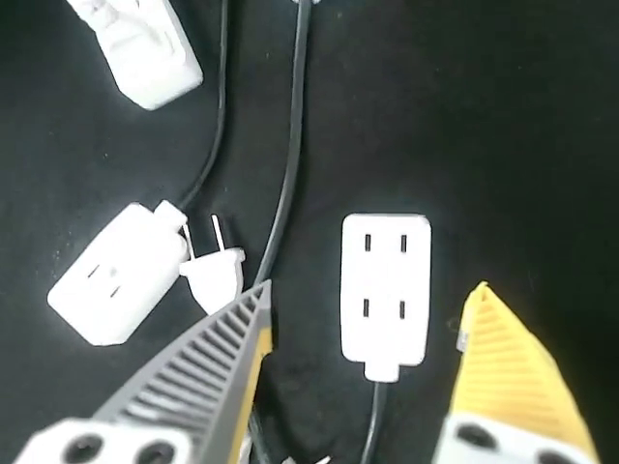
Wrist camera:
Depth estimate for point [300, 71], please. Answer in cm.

17.6 cm

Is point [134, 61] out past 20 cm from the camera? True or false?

false

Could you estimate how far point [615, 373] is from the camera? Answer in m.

0.152 m

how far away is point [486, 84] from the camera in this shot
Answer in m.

0.164 m

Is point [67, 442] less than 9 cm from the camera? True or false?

true

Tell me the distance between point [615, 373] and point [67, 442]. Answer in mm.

169 mm

